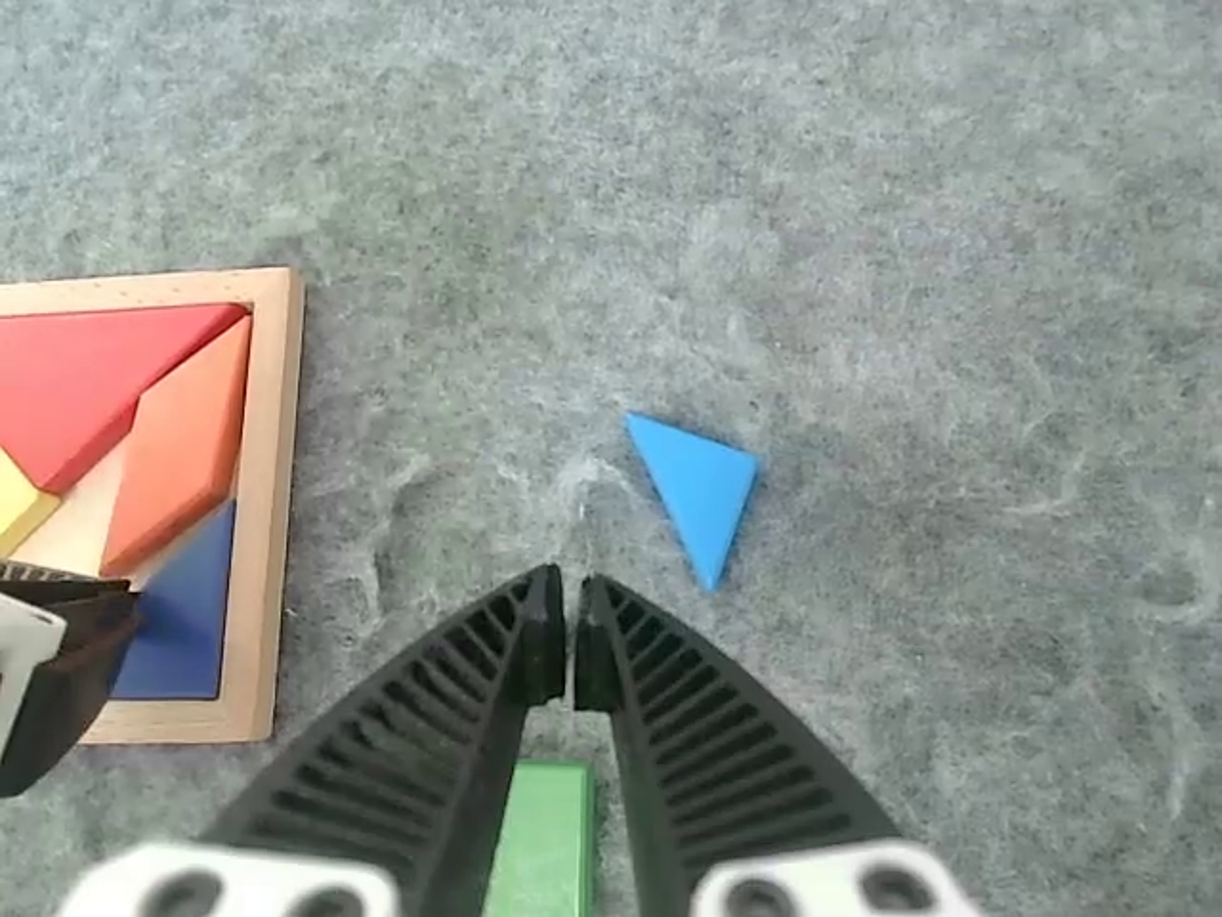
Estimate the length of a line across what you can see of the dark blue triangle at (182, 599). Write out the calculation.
Actual span ≈ 2.2 cm
Edges: (140, 596), (225, 604)
Span in the image = sqrt((225 - 140)^2 + (604 - 596)^2) = 85 px
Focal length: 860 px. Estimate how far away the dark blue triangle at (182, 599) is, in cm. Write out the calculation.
Depth = focal length * actual span / span in the image = 860 * 2.2 / 85 = 22.3 cm
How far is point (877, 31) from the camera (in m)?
0.238
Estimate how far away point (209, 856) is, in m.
0.072
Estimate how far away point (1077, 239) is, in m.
0.217
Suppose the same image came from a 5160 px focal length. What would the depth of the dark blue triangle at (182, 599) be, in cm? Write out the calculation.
Depth = focal length * actual span / span in the image = 5160 * 2.2 / 85 = 133.6 cm
